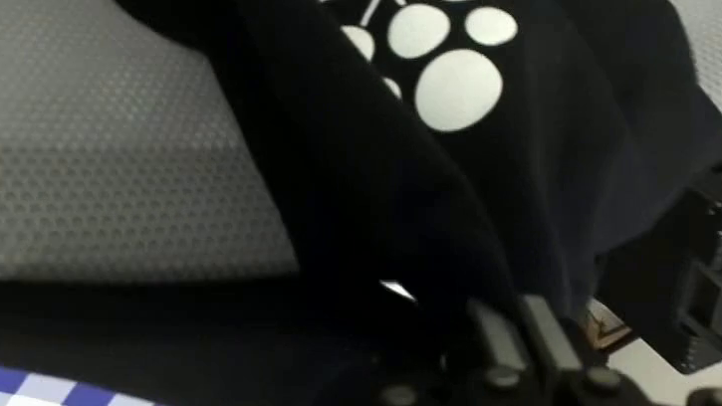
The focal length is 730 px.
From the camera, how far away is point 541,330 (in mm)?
150

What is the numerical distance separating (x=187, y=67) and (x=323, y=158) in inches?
3.12

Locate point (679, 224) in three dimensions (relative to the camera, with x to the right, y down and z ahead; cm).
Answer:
(56.1, 3.8, 127.9)

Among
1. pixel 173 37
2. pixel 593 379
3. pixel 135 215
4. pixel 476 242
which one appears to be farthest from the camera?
pixel 173 37

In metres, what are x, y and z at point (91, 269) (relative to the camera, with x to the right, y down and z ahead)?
(-0.073, 0.018, 0.198)

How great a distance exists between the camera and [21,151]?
20.8 centimetres

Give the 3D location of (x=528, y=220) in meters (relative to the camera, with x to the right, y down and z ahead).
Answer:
(0.046, 0.005, 0.200)

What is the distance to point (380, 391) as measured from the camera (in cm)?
11.7

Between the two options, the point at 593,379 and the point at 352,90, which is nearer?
the point at 593,379

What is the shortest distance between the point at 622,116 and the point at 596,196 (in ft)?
0.12

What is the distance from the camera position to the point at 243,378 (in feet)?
0.60

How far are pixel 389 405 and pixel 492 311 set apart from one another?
1.97 inches

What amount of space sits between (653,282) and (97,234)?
1.36 m

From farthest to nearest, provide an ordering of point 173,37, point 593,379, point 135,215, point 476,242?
point 173,37, point 135,215, point 476,242, point 593,379

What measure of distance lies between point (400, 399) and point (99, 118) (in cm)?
14.8

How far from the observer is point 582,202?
0.23 metres

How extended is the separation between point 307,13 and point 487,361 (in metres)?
0.11

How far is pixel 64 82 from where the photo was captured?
9.09 inches

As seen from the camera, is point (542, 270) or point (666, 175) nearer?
point (542, 270)

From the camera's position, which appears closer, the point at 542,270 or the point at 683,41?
the point at 542,270

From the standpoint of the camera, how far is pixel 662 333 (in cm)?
141.5

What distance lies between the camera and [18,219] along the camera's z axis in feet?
0.64

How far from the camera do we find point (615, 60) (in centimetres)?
27.0
